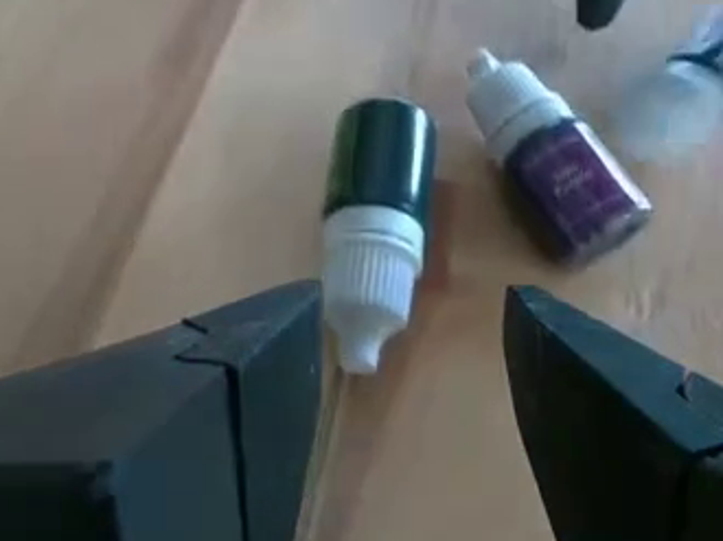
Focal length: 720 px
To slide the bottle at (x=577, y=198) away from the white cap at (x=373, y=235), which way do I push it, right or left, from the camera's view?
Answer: right
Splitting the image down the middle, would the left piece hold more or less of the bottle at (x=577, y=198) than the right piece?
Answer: less
